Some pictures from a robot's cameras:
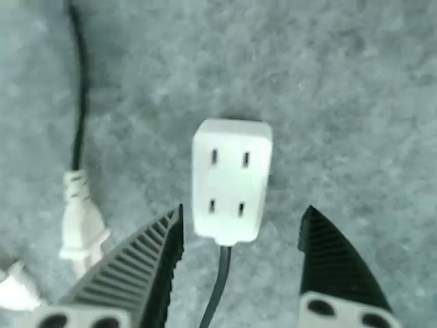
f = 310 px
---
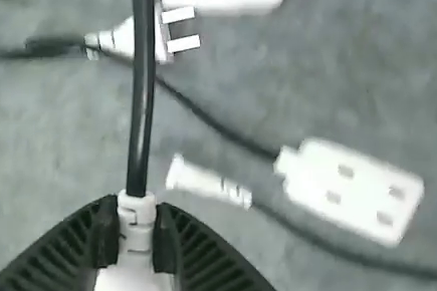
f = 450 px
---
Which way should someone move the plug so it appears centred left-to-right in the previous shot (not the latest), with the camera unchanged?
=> Right
